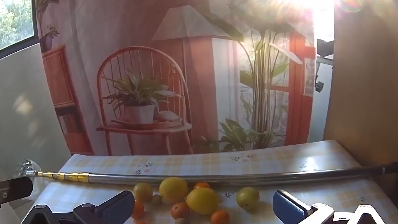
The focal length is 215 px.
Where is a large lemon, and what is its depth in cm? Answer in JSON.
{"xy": [202, 200], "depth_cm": 39.7}
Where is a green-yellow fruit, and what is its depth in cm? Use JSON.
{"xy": [247, 198], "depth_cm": 40.1}
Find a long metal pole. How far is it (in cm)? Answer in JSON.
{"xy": [213, 178], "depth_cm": 47.9}
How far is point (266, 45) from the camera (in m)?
0.683
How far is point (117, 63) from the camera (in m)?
0.781
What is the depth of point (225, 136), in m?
0.897
